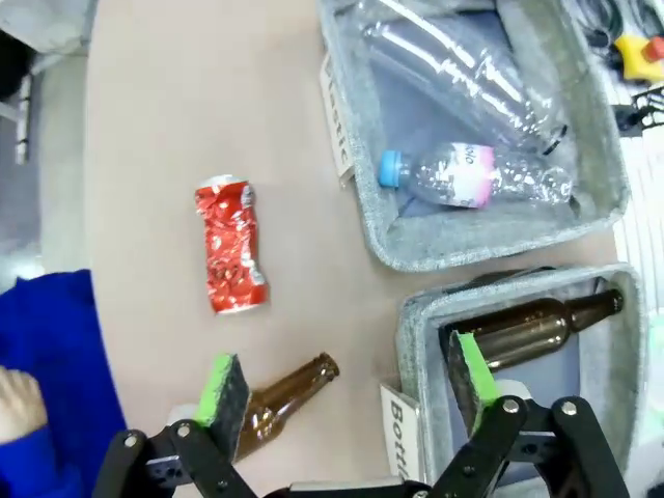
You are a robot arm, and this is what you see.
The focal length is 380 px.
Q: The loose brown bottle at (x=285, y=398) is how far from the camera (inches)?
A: 12.8 in.
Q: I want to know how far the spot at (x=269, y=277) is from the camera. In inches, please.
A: 14.4 in.
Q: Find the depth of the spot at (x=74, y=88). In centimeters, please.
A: 144.7 cm.
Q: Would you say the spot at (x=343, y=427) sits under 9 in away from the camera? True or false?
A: False.
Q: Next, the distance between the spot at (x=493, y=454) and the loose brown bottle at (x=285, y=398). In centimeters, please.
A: 27.6 cm.
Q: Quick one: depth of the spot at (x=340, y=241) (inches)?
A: 14.2 in.
